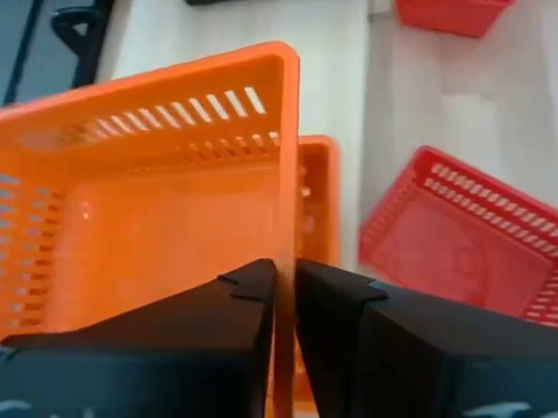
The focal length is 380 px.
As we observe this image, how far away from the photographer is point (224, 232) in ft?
0.583

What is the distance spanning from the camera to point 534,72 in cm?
38.1

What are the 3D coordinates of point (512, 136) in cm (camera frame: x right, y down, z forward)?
(21.6, -6.8, 36.6)

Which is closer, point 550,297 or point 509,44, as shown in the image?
point 550,297

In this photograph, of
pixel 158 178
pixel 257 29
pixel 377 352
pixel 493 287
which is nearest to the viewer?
pixel 377 352

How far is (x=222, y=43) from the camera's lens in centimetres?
28.3

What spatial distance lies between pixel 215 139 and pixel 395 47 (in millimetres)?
328

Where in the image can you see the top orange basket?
[108, 221]

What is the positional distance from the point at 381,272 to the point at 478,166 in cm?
13.4

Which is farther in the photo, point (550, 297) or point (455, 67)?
point (455, 67)

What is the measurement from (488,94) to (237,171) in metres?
0.313

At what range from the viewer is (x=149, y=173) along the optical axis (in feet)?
0.659

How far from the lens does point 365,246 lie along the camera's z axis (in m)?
0.355

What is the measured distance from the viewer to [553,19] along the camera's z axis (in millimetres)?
394

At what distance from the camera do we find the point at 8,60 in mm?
1394

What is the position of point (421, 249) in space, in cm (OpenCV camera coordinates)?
(12.8, 3.6, 35.0)

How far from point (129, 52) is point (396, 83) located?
0.884 ft

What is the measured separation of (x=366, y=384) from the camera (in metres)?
0.062
